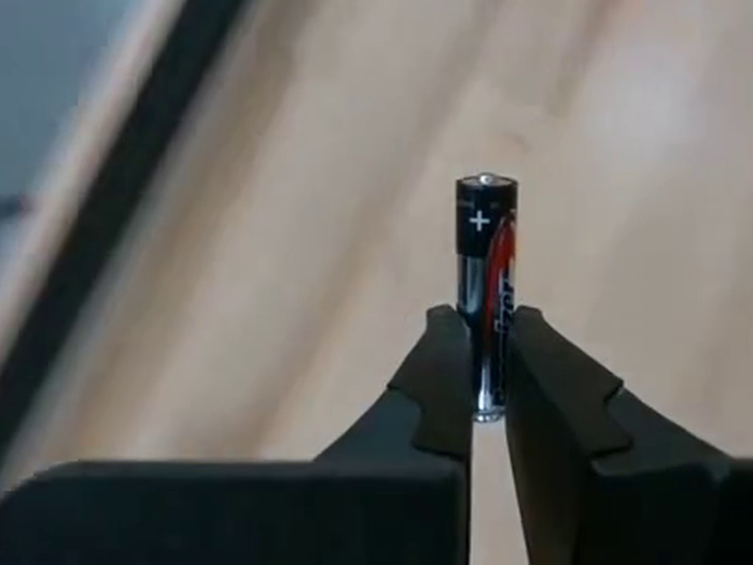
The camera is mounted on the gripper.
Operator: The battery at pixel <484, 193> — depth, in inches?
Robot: 3.7 inches.
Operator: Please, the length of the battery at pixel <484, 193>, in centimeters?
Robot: 4.0 centimeters.
